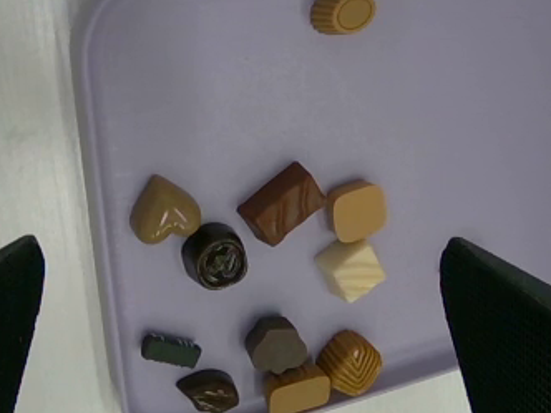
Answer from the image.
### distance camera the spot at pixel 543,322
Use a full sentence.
The estimated depth of the spot at pixel 543,322 from the camera is 10.1 centimetres.

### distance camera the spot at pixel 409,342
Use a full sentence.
The estimated depth of the spot at pixel 409,342 from the camera is 36.2 centimetres.

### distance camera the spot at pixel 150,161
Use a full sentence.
The estimated depth of the spot at pixel 150,161 from the camera is 26.6 centimetres.

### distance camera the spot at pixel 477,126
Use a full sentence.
The estimated depth of the spot at pixel 477,126 from the camera is 33.0 centimetres.

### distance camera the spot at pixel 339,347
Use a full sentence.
The estimated depth of the spot at pixel 339,347 from the camera is 33.2 centimetres.

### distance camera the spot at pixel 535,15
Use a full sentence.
The estimated depth of the spot at pixel 535,15 from the camera is 32.2 centimetres.

